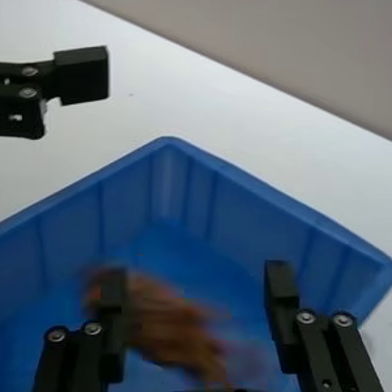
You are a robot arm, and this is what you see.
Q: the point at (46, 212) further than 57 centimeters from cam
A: No
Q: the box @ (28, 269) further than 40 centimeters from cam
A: No
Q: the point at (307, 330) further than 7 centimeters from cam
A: Yes
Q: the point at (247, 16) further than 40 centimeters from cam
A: Yes
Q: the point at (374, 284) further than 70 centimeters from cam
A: No
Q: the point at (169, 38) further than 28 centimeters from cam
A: Yes
